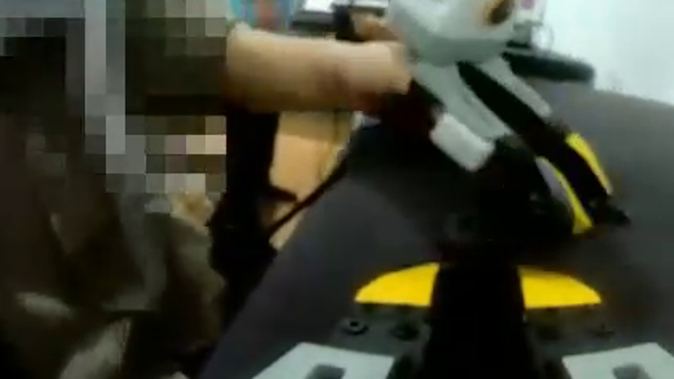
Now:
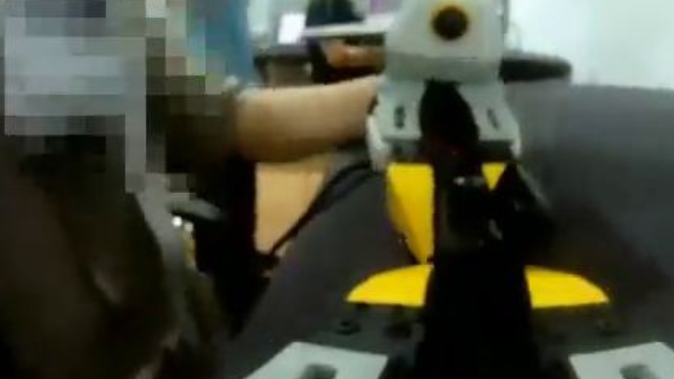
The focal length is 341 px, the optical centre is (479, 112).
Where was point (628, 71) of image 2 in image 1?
[651, 85]
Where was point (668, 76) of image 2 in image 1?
out of view
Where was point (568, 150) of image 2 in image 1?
hidden
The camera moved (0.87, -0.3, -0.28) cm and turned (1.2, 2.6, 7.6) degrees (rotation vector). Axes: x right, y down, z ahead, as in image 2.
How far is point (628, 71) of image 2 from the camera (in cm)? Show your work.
Same point in image 1: (651, 85)
Lens distortion: too large to triangulate
Depth by eye ≈ 99.8 cm
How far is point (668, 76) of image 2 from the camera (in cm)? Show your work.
Same point in image 1: out of view, so can't triangulate
Depth by eye ≈ 81.3 cm
